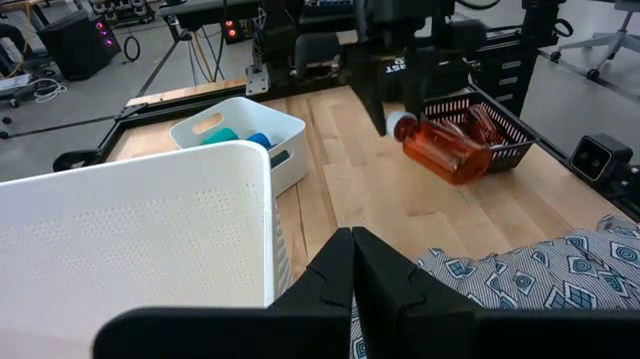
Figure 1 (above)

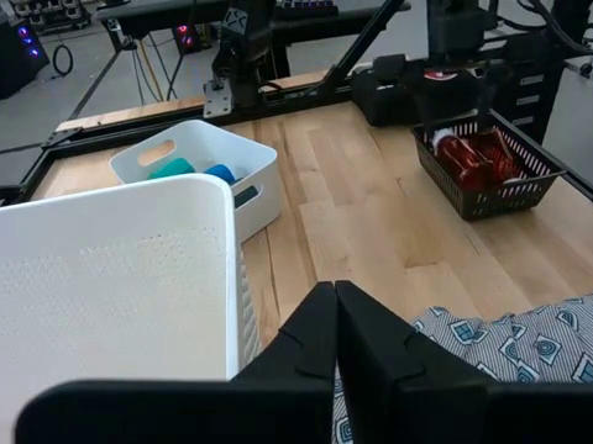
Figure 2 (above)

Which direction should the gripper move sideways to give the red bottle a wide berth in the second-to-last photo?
left
